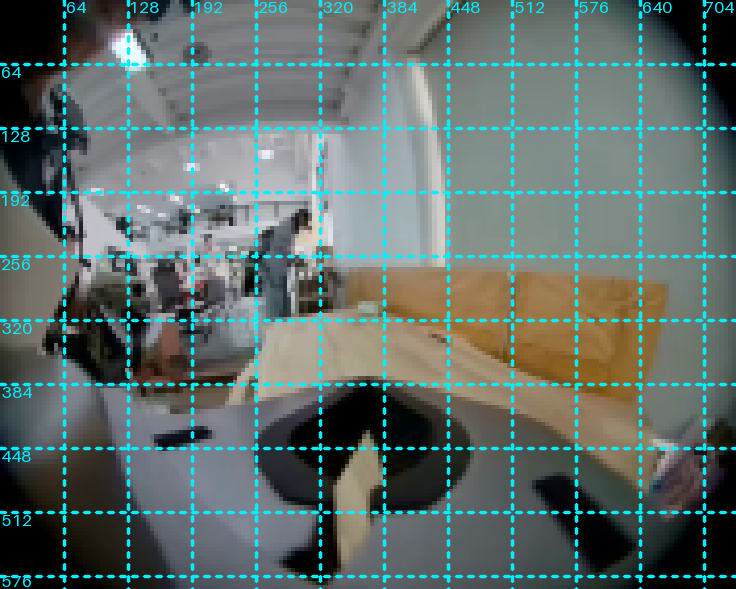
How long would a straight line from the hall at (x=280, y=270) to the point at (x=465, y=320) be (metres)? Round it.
roughly 1.8 m
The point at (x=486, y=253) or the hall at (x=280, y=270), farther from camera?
the hall at (x=280, y=270)
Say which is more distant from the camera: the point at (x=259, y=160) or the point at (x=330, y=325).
the point at (x=259, y=160)
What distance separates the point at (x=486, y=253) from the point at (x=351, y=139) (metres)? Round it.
roughly 1.9 m
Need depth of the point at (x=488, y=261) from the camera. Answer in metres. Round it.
roughly 0.6 m
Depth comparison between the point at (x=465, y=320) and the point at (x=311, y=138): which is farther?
the point at (x=311, y=138)
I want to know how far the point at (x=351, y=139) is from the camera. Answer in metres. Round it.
roughly 1.5 m
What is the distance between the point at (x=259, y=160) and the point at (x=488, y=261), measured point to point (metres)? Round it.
roughly 7.4 m
